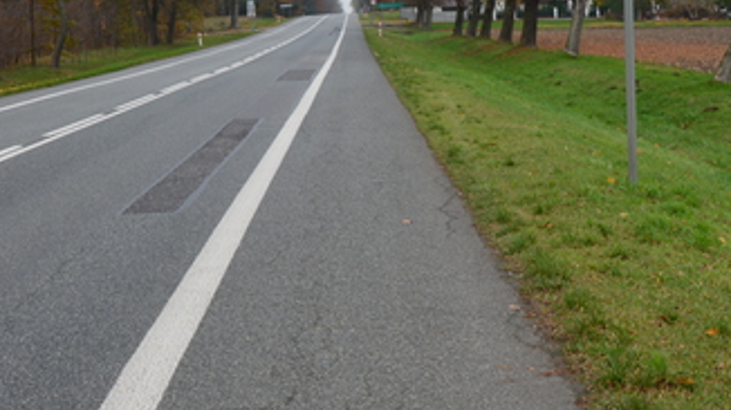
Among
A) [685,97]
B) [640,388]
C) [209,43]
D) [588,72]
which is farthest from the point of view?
[209,43]

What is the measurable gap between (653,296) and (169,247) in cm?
343

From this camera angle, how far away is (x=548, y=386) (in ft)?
13.6

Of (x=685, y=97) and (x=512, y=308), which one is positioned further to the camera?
(x=685, y=97)

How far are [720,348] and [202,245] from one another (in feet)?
12.2

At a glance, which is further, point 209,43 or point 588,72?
point 209,43

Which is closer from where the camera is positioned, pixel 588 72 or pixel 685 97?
pixel 685 97

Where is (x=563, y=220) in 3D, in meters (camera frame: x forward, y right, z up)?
(7.22, 1.63, -0.13)

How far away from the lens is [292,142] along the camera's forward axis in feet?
38.9

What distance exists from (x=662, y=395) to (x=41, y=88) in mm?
22356

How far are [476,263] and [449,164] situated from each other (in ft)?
13.0

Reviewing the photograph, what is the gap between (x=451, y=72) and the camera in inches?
1056

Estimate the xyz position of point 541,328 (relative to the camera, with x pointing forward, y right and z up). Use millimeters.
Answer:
(4936, 992, -695)

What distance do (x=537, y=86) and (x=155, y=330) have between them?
21921 millimetres

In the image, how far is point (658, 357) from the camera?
4.31 m

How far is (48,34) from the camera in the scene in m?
40.6

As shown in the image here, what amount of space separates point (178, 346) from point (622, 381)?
2237 millimetres

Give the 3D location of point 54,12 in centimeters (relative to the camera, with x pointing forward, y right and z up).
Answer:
(4000, -1333, 824)

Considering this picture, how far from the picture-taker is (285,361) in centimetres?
442

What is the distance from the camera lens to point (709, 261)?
6.27 m

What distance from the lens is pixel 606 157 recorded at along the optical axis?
35.3ft

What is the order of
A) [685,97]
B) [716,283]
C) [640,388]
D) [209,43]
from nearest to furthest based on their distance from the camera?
[640,388]
[716,283]
[685,97]
[209,43]

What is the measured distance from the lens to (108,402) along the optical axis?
3.96 metres
